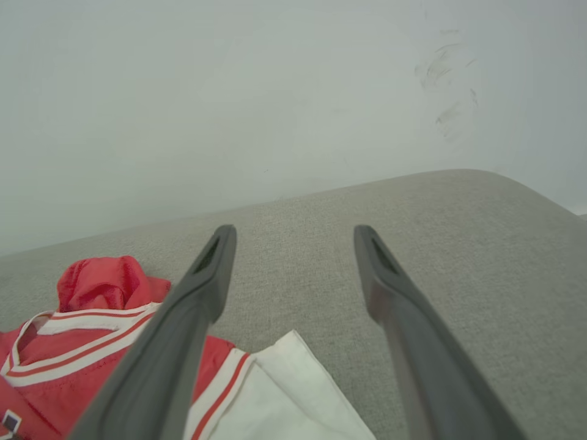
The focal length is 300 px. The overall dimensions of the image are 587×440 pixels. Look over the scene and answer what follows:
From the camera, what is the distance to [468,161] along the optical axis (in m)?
0.61

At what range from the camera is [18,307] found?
0.31 meters

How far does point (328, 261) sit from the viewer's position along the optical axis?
0.29 metres

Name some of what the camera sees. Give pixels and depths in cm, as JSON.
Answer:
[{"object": "pale wall", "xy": [145, 91], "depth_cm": 52.2}]

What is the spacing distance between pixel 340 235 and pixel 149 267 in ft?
0.71

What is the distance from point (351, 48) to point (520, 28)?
0.30 meters

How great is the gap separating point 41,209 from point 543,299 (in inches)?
33.18

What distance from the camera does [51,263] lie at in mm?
391

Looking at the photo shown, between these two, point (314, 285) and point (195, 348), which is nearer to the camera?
point (195, 348)

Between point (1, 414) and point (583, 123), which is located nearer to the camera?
point (1, 414)

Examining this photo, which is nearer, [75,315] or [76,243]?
[75,315]

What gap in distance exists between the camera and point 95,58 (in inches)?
19.37

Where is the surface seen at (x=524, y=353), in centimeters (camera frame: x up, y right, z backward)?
(-8.5, 14.6, -18.4)

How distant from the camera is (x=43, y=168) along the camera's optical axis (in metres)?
0.58

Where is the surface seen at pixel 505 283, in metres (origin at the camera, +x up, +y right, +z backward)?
(-0.050, 0.167, -0.232)

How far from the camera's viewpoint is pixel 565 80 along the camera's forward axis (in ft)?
1.79

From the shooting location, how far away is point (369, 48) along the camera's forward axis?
505 millimetres

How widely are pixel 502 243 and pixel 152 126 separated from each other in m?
0.57
